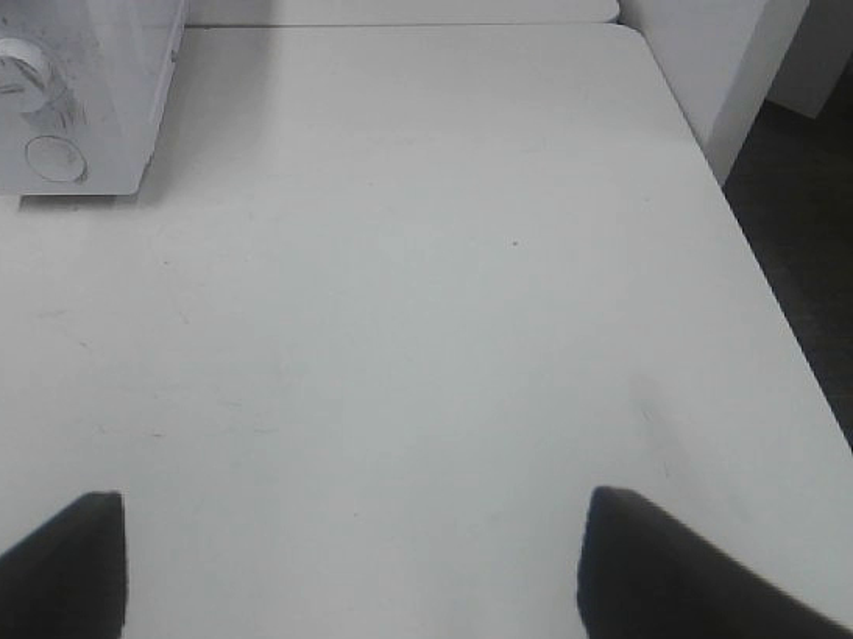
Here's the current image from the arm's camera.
Prompt: Report the distance the round button located at (53,156) lies ahead of the fingertips along the gripper's heading.
Response: It's 40.2 centimeters.

Prompt: Is the microwave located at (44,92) left or right of the gripper, and by how much?
Response: 16.5 centimeters left, approximately.

Prompt: How much do the fingers need to go left or right to get in line with the round button located at (53,156)?
Response: From here, 17.9 centimeters left.

Prompt: Estimate the distance between the camera and the microwave.
Response: I'd say 43.7 centimeters.

